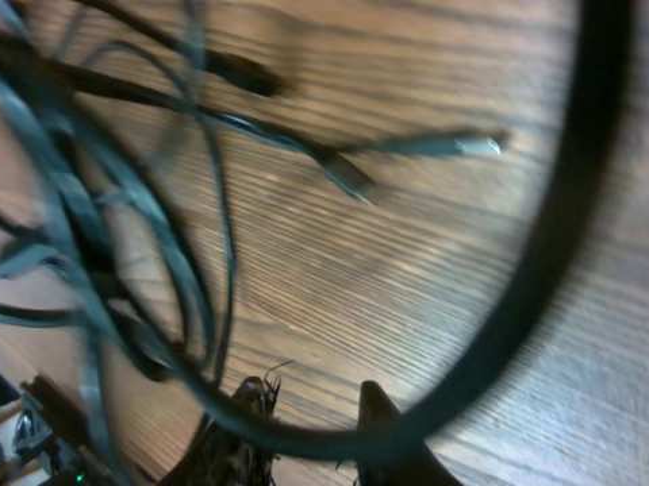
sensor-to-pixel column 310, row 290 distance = 9 in
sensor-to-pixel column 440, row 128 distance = 7 in
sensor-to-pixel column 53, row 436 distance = 16 in
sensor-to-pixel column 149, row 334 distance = 12 in
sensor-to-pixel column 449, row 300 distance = 7 in
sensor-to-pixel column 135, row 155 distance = 11 in
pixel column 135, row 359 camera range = 13 in
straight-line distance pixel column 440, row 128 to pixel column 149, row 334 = 10 in
